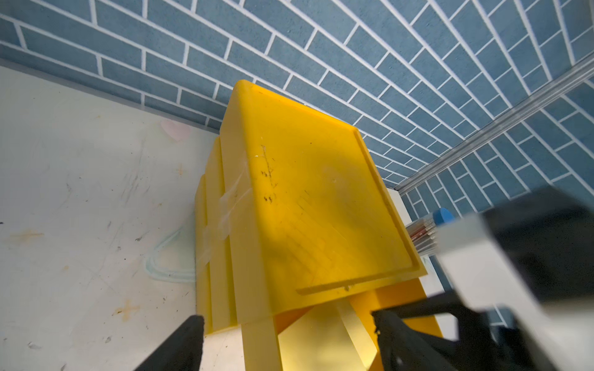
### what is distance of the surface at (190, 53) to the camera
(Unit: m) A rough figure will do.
0.37 metres

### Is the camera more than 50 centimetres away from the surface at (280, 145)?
No

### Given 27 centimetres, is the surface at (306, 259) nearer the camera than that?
Yes

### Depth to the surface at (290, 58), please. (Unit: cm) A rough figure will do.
40 centimetres

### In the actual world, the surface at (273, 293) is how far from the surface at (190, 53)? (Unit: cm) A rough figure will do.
41 centimetres

